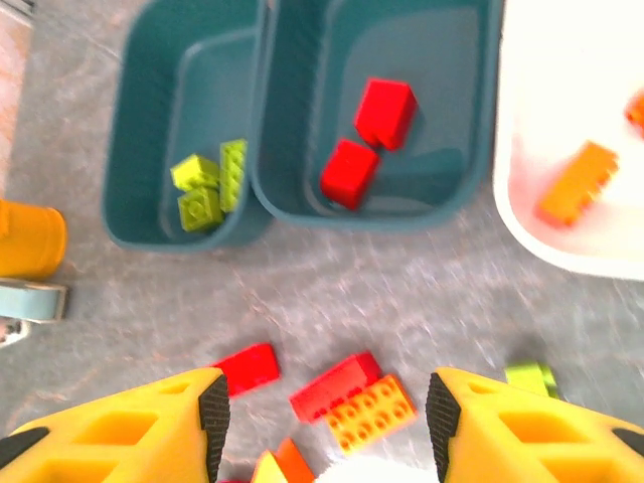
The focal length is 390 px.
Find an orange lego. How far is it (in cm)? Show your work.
Position in the image: (578, 185)
Edge pixels: (562, 173), (593, 198)
Apparent span = sqrt((593 - 562)^2 + (198 - 173)^2) = 40 px
Real span ≈ 2.3 cm
Distance = focal length * real span / apparent span = 390 * 2.3 / 40 = 22.4 cm
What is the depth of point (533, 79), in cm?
27.3
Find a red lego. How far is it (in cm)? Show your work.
Position in the image: (356, 372)
Edge pixels: (294, 412), (375, 361)
Apparent span = sqrt((375 - 294)^2 + (412 - 361)^2) = 96 px
Real span ≈ 6.9 cm
Distance = focal length * real span / apparent span = 390 * 6.9 / 96 = 28.0 cm
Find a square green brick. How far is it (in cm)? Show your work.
Position in the image: (199, 210)
Edge pixels: (195, 190), (204, 230)
Apparent span = sqrt((204 - 195)^2 + (230 - 190)^2) = 41 px
Real span ≈ 3.8 cm
Distance = focal length * real span / apparent span = 390 * 3.8 / 41 = 36.1 cm
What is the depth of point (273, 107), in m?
0.303
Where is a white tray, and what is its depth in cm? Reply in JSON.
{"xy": [571, 52], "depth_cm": 26.7}
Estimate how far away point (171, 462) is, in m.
0.062
